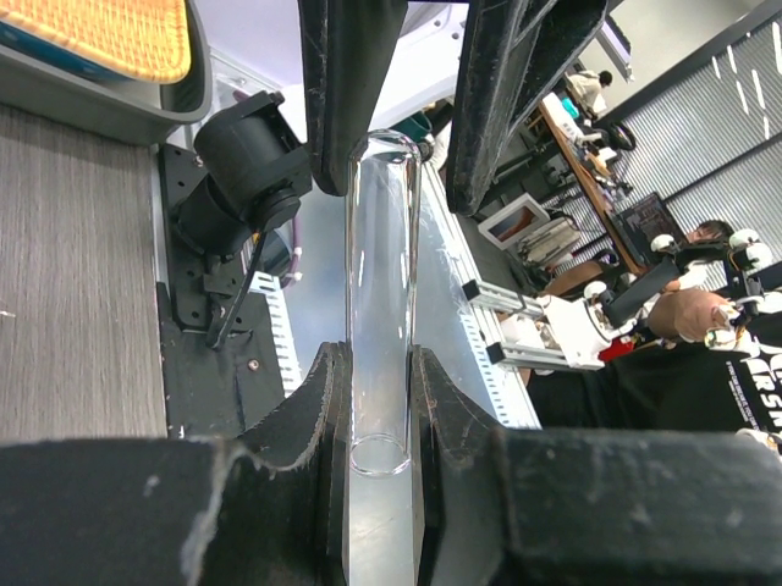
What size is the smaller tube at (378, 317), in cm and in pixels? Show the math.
Real size ~ 10.2 cm
Edges: (373, 475), (386, 131)
Size in pixels = sqrt((386 - 373)**2 + (475 - 131)**2) = 344 px
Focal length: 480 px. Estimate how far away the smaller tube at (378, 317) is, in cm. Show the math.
Depth = focal length * real size / size in pixels = 480 * 10.2 / 344 = 14.2 cm
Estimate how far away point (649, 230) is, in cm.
257.5
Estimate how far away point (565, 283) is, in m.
3.17
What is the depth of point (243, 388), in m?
0.40
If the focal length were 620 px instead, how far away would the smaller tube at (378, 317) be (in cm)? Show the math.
Depth = focal length * real size / size in pixels = 620 * 10.2 / 344 = 18.4 cm
